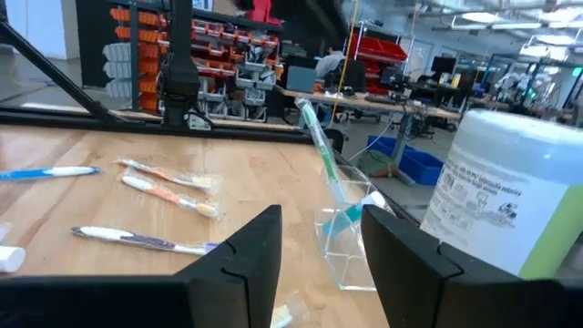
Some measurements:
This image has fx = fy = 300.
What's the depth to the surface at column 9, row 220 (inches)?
13.1
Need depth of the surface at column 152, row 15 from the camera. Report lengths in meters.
2.266
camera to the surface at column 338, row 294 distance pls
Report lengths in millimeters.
316
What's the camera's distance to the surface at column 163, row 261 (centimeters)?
31.5
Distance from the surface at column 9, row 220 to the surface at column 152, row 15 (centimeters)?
241.8
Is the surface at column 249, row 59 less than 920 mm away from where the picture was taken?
No
